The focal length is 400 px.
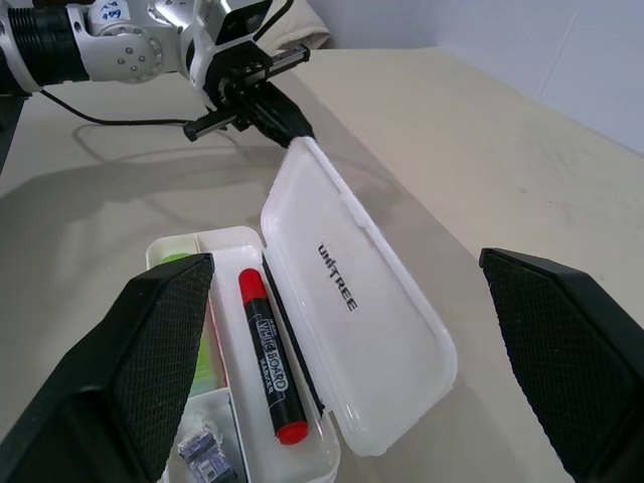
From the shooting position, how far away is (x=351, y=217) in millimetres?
230

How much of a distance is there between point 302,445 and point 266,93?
10.25 inches

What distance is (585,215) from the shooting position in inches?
16.76

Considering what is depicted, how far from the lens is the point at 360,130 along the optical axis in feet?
1.758

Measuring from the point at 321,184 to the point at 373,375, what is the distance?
0.125 m

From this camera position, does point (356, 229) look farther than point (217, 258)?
No

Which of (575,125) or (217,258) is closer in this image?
(217,258)

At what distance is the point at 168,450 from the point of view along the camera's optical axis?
0.072 m

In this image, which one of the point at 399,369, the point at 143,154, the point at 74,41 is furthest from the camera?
the point at 143,154

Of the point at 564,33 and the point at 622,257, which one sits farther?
the point at 564,33

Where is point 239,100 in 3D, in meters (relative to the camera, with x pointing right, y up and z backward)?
(-0.062, 0.113, -0.320)

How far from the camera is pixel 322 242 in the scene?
257 mm

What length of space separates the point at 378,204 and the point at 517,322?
1.081 feet

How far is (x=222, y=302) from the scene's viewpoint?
0.941 ft

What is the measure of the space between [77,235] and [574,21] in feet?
2.412

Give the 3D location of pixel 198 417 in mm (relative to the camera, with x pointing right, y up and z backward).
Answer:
(-67, -101, -224)

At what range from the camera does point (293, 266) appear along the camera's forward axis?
288 mm

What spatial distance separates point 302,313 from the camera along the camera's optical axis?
271 millimetres

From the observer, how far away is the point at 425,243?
1.206ft

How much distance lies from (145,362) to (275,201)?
254mm

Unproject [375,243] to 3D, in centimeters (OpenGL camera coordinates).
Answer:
(3.1, -0.2, -20.9)

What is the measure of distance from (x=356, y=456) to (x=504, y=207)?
12.46 inches

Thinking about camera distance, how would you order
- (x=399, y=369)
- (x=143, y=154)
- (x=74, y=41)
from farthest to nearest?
1. (x=143, y=154)
2. (x=74, y=41)
3. (x=399, y=369)
